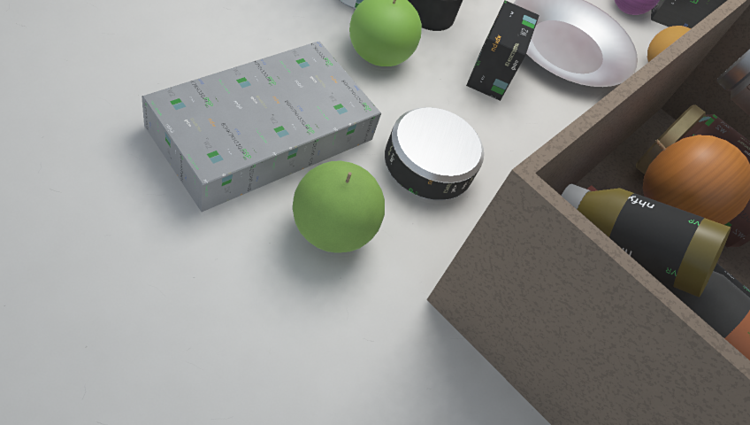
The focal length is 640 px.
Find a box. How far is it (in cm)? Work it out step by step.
Pixel: (503, 50)
Edge pixels: (485, 93), (522, 8)
Size in the image = sqrt((522 - 485)^2 + (93 - 8)^2) = 93 px
Actual size: about 9.2 cm
Distance = focal length * actual size / size in the image = 640 * 9.2 / 93 = 63.3 cm
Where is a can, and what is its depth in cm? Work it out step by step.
Pixel: (433, 153)
Edge pixels: (391, 132), (475, 175)
Size in the image = sqrt((475 - 391)^2 + (175 - 132)^2) = 94 px
Actual size: about 8.2 cm
Distance = focal length * actual size / size in the image = 640 * 8.2 / 94 = 55.8 cm
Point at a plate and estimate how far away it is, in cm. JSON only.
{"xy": [580, 42], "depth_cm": 74.8}
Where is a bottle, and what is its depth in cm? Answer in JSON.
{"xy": [655, 235], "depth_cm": 38.6}
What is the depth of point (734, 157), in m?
0.476
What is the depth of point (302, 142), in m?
0.524
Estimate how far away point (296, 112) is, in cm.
54.1
